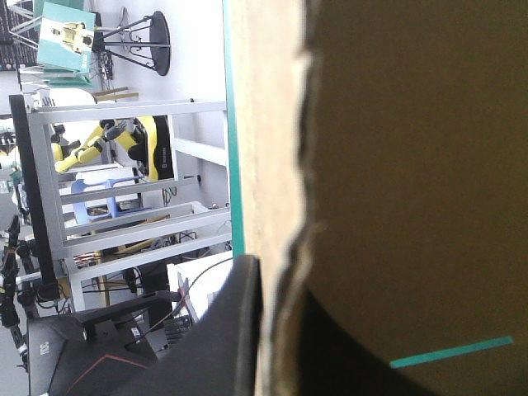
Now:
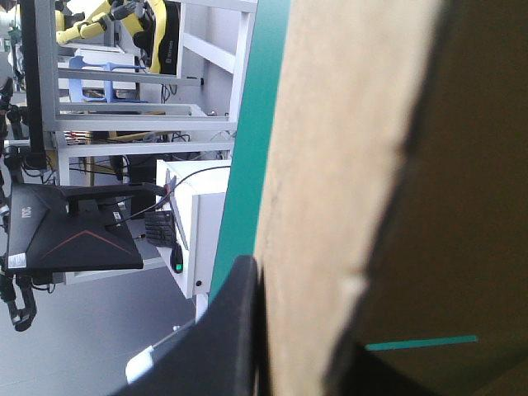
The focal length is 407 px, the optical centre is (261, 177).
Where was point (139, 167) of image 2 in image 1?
[152, 275]
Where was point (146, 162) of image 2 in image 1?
[157, 269]
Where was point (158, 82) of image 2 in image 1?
[158, 187]
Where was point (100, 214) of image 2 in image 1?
[118, 334]
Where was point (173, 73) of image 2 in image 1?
[171, 176]
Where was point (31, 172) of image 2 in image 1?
[45, 303]
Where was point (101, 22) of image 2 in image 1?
[96, 145]
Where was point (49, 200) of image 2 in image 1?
[66, 331]
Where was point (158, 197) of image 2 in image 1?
[174, 303]
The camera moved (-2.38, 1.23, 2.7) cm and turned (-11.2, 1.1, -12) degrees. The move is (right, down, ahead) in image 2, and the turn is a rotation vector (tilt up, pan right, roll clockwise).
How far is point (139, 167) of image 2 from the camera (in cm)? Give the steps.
In image 1: (152, 275)
Lens distortion: small
Corrected for the turn = (152, 275) rotated by (11.2, -1.1, 12) degrees = (137, 170)
Disparity in y = 170 - 167 = 3 px, too small to triangulate
Estimated depth: about 226.1 cm
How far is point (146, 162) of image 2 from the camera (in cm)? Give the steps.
In image 1: (157, 269)
Lens distortion: small
Corrected for the turn = (157, 269) rotated by (11.2, -1.1, 12) degrees = (142, 165)
Disparity in x = 142 - 146 = -4 px, too small to triangulate
Estimated depth: about 226.7 cm
